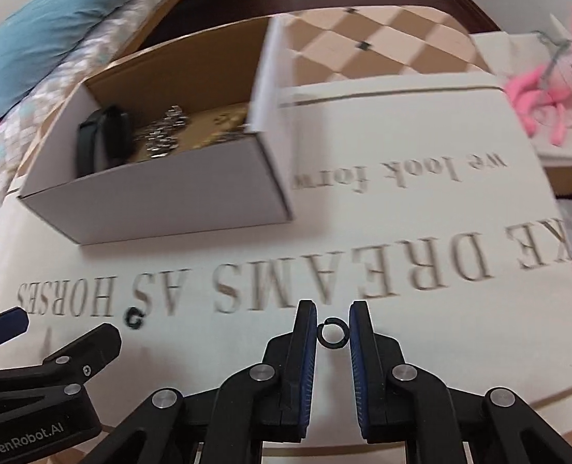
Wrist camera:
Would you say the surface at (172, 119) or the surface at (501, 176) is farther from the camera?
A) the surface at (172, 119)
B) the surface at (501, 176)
A) the surface at (172, 119)
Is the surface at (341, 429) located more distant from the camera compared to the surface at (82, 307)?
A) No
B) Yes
A) No
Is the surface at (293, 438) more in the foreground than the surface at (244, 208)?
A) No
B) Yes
B) Yes
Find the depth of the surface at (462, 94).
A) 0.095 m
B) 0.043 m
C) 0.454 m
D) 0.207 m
D) 0.207 m
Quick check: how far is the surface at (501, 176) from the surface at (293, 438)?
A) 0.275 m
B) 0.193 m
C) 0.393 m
B) 0.193 m
